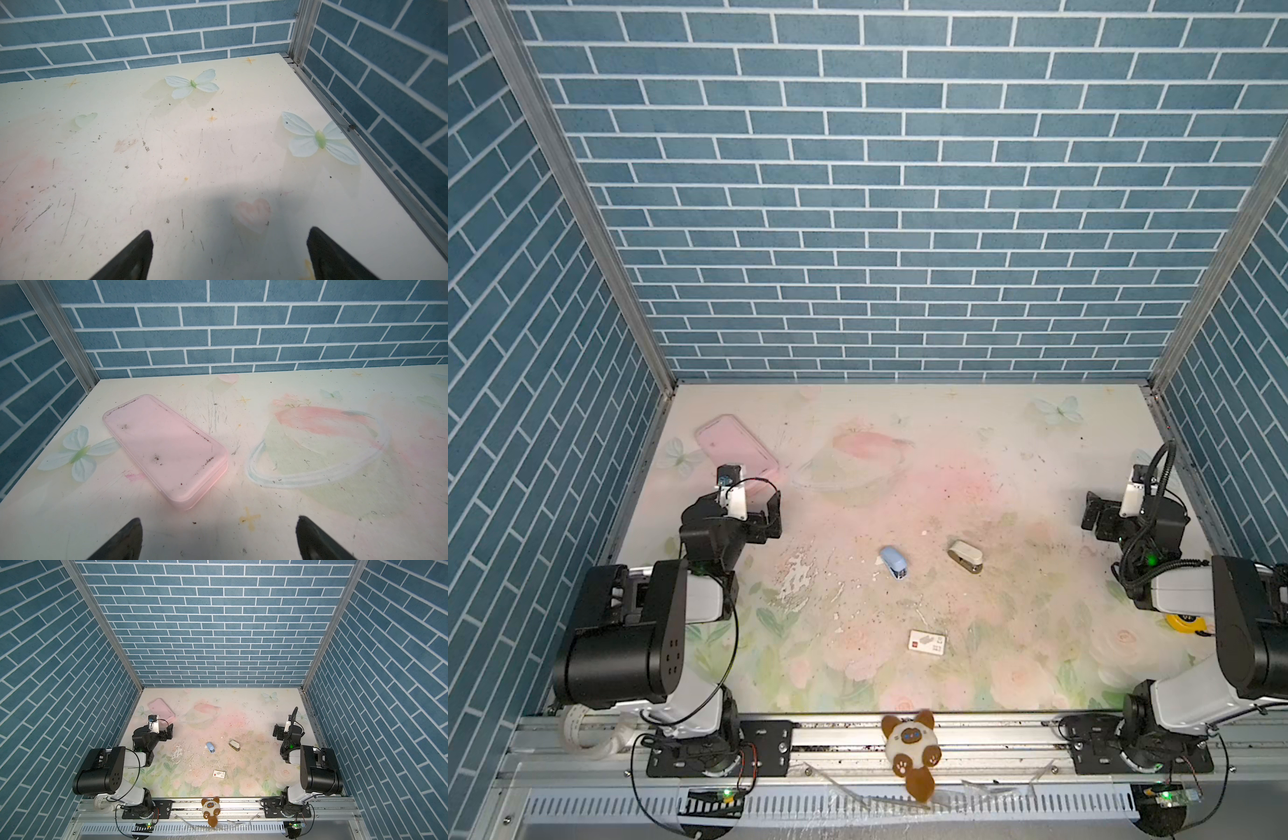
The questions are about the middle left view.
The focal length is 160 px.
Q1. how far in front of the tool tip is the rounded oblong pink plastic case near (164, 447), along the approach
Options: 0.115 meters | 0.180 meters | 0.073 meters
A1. 0.115 meters

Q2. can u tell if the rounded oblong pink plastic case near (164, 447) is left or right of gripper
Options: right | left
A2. left

